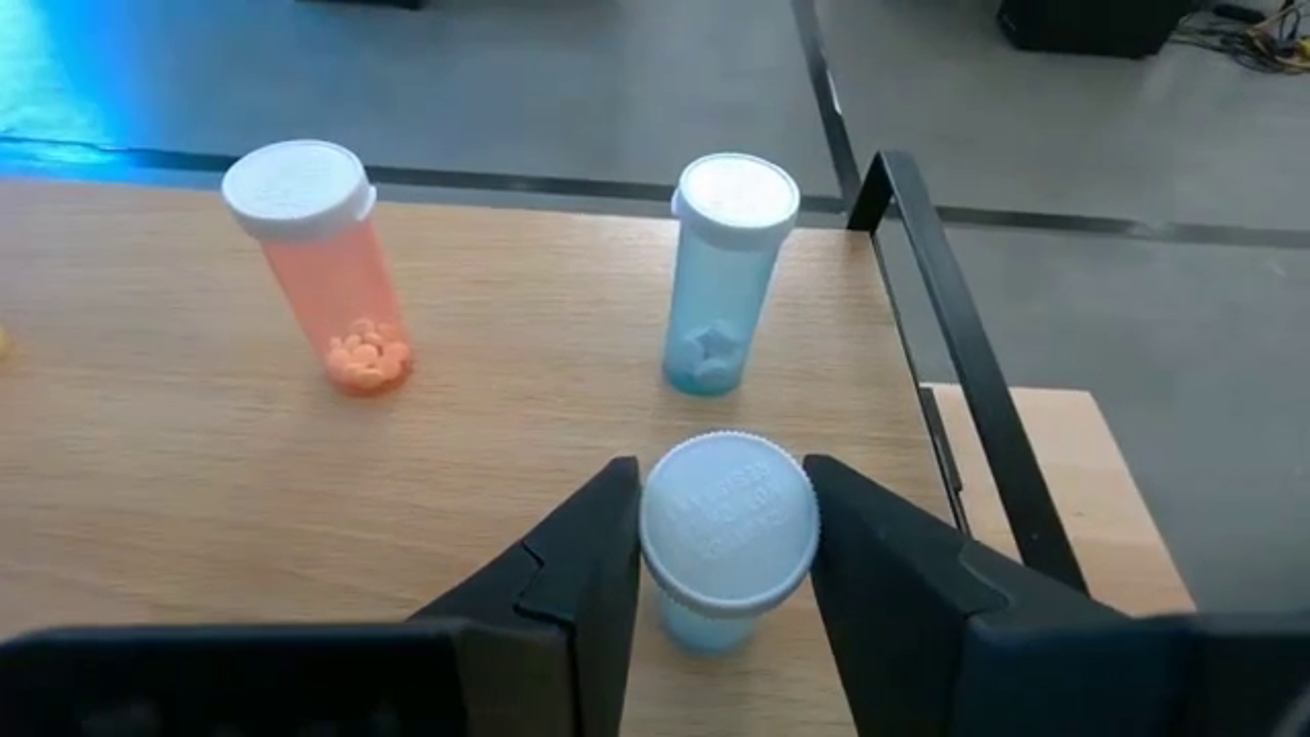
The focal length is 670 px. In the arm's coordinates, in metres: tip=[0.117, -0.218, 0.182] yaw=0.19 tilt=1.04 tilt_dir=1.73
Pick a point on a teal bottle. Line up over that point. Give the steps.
Teal bottle: pixel (721, 551)
Spot straight below the gripper: (732, 482)
Error right in the image: about -0.004 m
Error up in the image: about -0.015 m
Image right, in the arm's axes = (cos(yaw), sin(yaw)) = (cos(0.19), sin(0.19)) = (0.982, 0.189)
Image up, in the arm's axes = (-sin(yaw), cos(yaw)) = (-0.189, 0.982)
Move = error right * image right + error up * image up = -0.004 * (0.982, 0.189) + (-0.015) * (-0.189, 0.982) = (-0.001, -0.015) m
Target = tip + move = (0.117, -0.218) + (-0.001, -0.015) = (0.116, -0.233) m
Length of the move = sqrt((-0.001)^2 + (-0.015)^2) = 0.015 m
Lined up before the move (within 0.02 m)? 0.015 < 0.02, so yes
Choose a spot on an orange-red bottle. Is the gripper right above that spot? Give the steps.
Orange-red bottle: pixel (330, 269)
Spot straight below the gripper: (732, 482)
Error right in the image: about -0.083 m
Error up in the image: about 0.051 m
Image right, in the arm's axes = (cos(yaw), sin(yaw)) = (cos(0.19), sin(0.19)) = (0.982, 0.189)
Image up, in the arm's axes = (-sin(yaw), cos(yaw)) = (-0.189, 0.982)
Move = error right * image right + error up * image up = -0.083 * (0.982, 0.189) + 0.051 * (-0.189, 0.982) = (-0.091, 0.034) m
Target = tip + move = (0.117, -0.218) + (-0.091, 0.034) = (0.026, -0.184) m
Length of the move = sqrt((-0.091)^2 + 0.034^2) = 0.097 m
Lined up (within 0.02 m)? 0.097 >= 0.02, so no
